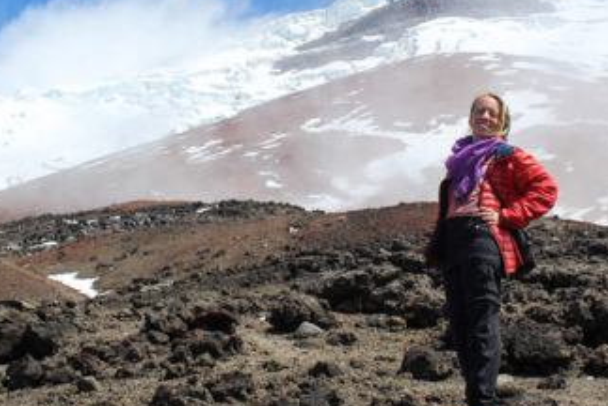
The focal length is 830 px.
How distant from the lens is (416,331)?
8731 millimetres

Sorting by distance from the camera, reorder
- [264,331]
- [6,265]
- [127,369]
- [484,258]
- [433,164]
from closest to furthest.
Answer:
1. [484,258]
2. [127,369]
3. [264,331]
4. [6,265]
5. [433,164]

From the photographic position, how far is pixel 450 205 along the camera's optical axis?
5518 mm

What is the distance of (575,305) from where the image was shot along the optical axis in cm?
798

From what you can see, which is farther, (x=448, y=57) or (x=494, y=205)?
(x=448, y=57)

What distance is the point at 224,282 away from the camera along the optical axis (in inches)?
591

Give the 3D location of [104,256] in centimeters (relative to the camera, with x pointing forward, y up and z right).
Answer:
(2362, -154, -571)

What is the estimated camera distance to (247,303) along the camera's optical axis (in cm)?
1069

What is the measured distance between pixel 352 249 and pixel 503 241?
10864 mm

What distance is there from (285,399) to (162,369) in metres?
2.01

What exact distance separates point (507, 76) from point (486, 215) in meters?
61.9

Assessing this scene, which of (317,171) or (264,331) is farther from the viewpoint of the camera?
(317,171)

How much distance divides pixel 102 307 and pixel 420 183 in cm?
3494

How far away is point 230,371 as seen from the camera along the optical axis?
7.34 meters

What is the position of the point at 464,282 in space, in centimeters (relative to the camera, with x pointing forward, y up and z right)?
(532, -49, 99)

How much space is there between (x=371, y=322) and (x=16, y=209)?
4792 centimetres

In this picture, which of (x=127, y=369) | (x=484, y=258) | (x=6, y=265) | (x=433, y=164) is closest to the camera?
(x=484, y=258)

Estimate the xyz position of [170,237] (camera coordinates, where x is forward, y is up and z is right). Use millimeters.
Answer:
(24094, -1013, -3890)

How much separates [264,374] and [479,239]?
270cm

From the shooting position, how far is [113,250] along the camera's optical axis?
23.9m

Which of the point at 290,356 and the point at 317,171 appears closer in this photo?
the point at 290,356

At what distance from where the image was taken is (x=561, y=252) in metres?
14.5

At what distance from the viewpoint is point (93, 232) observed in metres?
34.7
